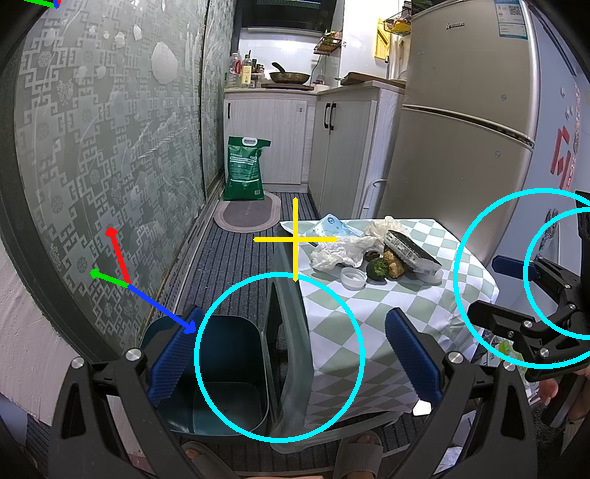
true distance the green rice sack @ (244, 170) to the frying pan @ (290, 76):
0.8 meters
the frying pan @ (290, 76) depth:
1.3 meters
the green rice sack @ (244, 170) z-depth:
1.3 meters
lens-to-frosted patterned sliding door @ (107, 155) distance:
0.3 meters
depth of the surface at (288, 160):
1.5 meters
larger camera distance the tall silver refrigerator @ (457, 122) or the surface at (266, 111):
the surface at (266, 111)
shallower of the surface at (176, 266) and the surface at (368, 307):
the surface at (368, 307)
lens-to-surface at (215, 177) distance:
1.4 meters
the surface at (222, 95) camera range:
1.3 meters
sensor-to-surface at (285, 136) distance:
1.4 meters
